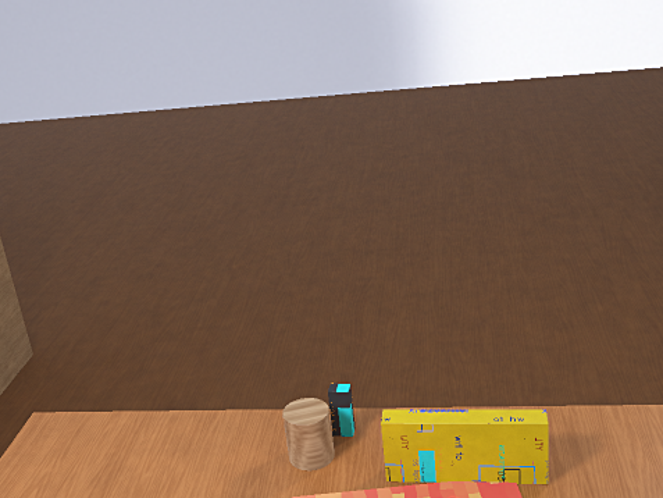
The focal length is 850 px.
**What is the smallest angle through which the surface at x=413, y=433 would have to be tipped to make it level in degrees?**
90

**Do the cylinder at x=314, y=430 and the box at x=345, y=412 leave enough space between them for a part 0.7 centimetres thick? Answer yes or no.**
Yes.

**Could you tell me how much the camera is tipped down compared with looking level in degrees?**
24

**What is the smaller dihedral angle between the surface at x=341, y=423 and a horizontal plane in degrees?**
90

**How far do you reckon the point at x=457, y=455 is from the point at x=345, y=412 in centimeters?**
13.7

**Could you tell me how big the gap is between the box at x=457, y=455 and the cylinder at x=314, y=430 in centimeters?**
5.8

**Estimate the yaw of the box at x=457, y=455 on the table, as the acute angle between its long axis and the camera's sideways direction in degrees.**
7

